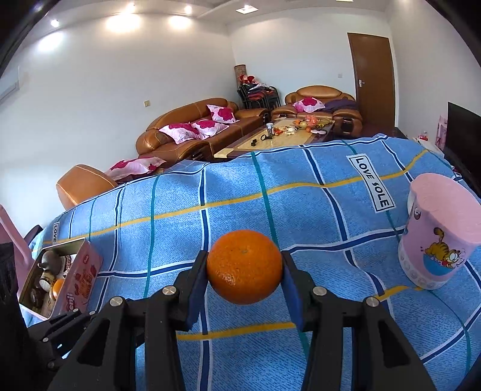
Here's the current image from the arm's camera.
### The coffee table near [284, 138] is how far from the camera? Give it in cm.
146.4 centimetres

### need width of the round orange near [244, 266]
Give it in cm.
4.4 centimetres

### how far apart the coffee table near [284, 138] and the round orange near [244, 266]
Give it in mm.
1546 millimetres

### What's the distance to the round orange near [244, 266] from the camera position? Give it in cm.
9.4 centimetres

